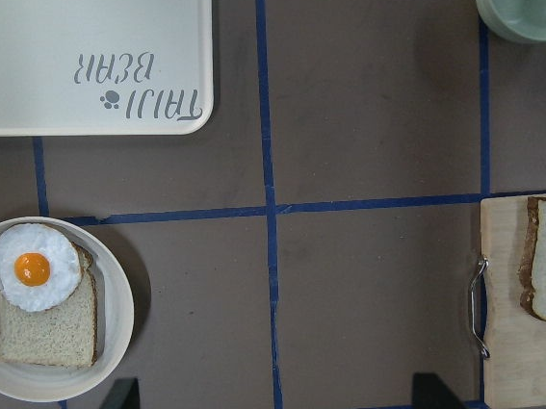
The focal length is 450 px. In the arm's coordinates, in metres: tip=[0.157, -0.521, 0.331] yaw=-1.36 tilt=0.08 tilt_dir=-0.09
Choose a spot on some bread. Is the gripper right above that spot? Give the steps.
Bread: pixel (532, 274)
Where the gripper would land: (244, 265)
Offset right in the image ≈ 0.311 m
Offset up in the image ≈ -0.017 m
Image right, in the arm's axes = (cos(yaw), sin(yaw)) = (cos(-1.36), sin(-1.36)) = (0.209, -0.978)
Image up, in the arm's axes = (-sin(yaw), cos(yaw)) = (0.978, 0.209)
Move = offset right × image right + offset up × image up = 0.311 × (0.209, -0.978) + (-0.017) × (0.978, 0.209) = (0.048, -0.308) m
Goal = tip + move = (0.157, -0.521) + (0.048, -0.308) = (0.205, -0.829) m
Distance to move = √(0.048² + (-0.308)²) = 0.312 m
Lined up (within 0.02 m)? 0.312 ≥ 0.02, so no
